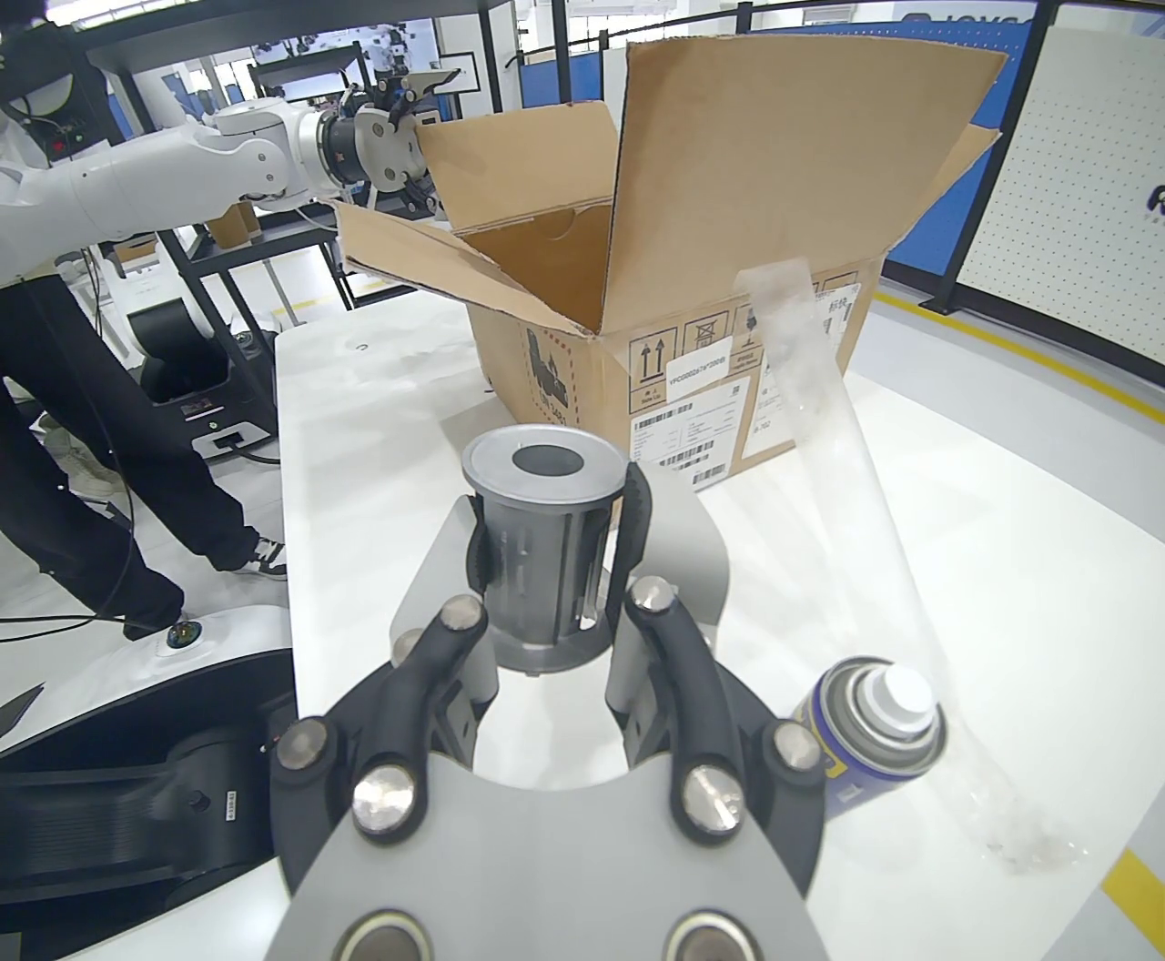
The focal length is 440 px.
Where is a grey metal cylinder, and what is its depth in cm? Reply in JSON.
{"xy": [548, 485], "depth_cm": 10.9}
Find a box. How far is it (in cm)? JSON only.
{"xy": [564, 205], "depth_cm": 46.5}
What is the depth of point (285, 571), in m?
1.13
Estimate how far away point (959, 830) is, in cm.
19.7
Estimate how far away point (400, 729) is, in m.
0.06
